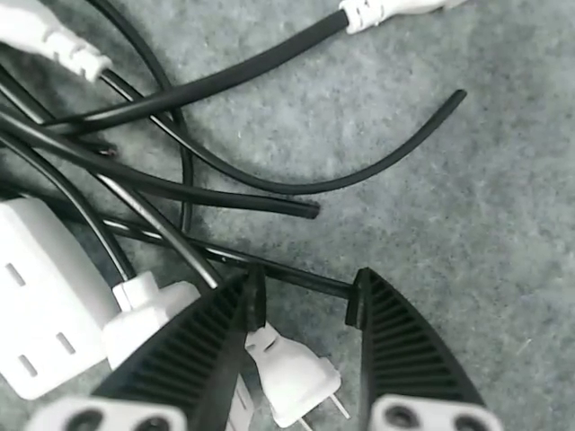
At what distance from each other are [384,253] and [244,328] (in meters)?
0.055

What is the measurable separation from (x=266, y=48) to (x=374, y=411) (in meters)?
0.106

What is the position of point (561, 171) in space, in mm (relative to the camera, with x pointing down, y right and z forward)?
(-15, 92, 142)

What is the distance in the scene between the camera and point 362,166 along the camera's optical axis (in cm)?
13.4

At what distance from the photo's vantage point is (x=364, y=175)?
13.2 cm

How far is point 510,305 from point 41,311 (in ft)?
0.484

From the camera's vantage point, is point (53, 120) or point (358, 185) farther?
point (358, 185)

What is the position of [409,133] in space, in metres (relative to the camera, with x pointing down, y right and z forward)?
(-0.028, 0.037, 0.135)

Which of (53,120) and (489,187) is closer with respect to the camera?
(53,120)

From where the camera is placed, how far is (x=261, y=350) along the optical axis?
0.119 metres

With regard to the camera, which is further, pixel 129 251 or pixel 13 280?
pixel 129 251

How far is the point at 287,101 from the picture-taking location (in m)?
0.130

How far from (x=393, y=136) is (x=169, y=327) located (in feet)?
0.297

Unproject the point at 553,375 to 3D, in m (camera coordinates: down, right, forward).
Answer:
(0.059, 0.095, 0.149)

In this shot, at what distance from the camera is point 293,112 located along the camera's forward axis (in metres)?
0.130

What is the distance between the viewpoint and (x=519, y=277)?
0.472 feet

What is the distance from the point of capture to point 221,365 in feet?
0.291

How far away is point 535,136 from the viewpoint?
0.460 ft

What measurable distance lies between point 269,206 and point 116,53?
2.57 inches

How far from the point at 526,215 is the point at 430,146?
0.140 ft

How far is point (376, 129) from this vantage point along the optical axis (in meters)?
0.134
